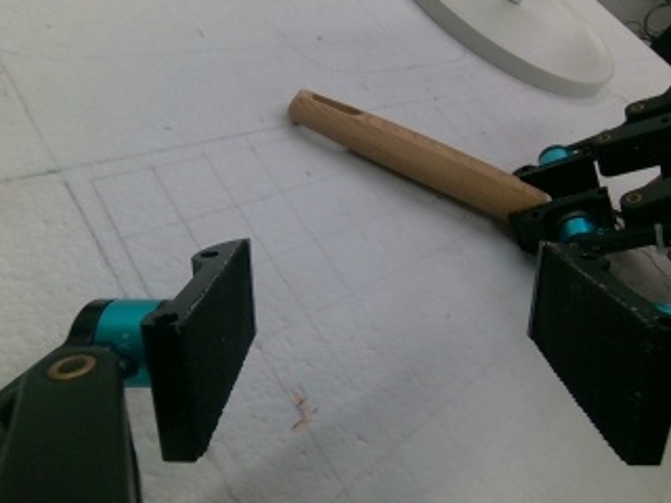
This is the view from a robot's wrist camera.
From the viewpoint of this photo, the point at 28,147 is 0.15 m away.
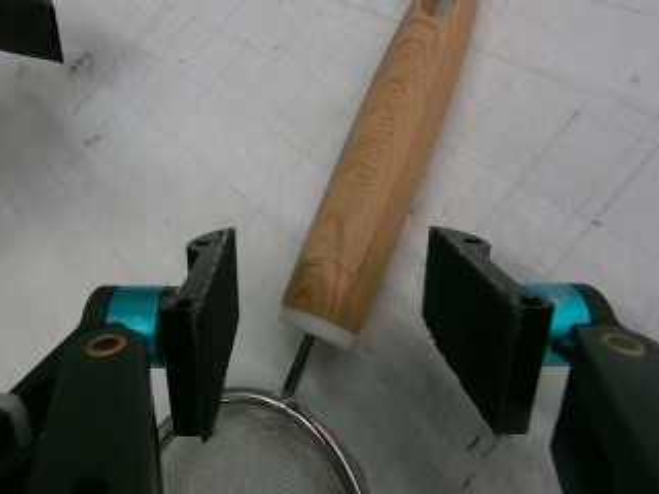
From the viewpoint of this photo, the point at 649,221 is 0.11 m away.
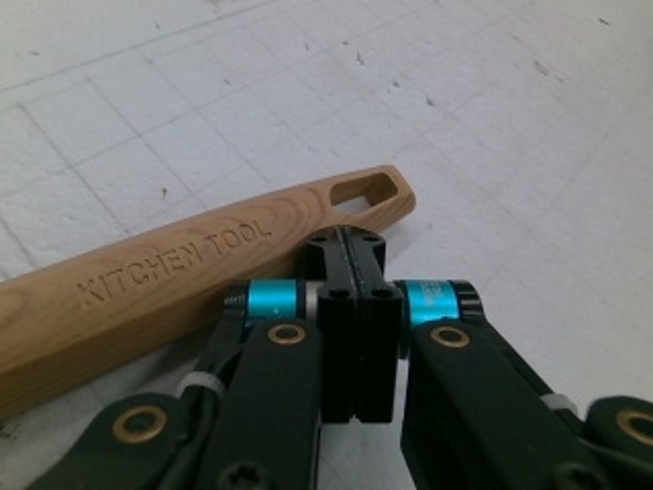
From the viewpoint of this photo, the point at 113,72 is 0.13 m away.
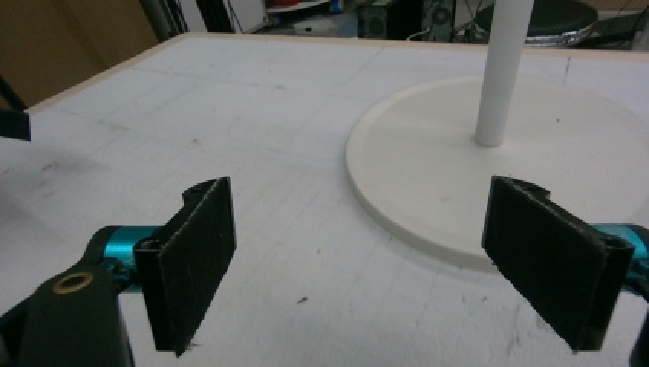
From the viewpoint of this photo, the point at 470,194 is 0.20 m away.
